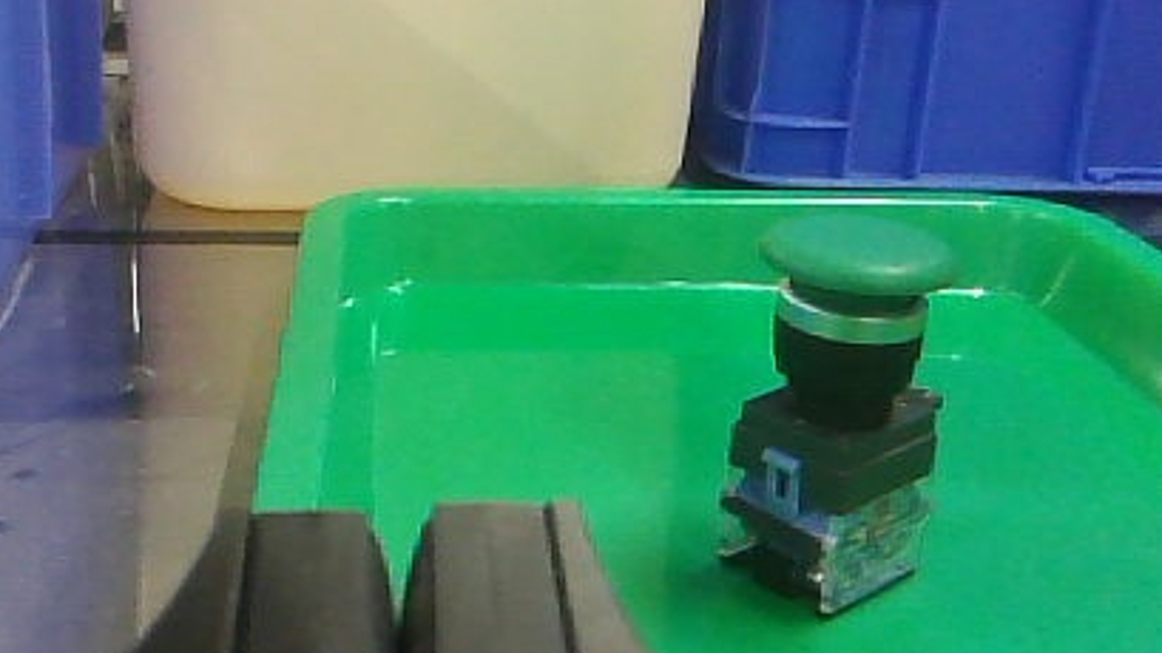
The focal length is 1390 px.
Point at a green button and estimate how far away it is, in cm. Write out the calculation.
Position in the image: (848, 254)
Edges: (759, 247), (952, 261)
Size in the image = sqrt((952 - 759)^2 + (261 - 247)^2) = 194 px
Actual size: about 3.7 cm
Distance = focal length * actual size / size in the image = 1390 * 3.7 / 194 = 26.5 cm
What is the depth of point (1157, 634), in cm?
28.6
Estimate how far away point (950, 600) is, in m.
0.297
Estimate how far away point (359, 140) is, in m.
0.533
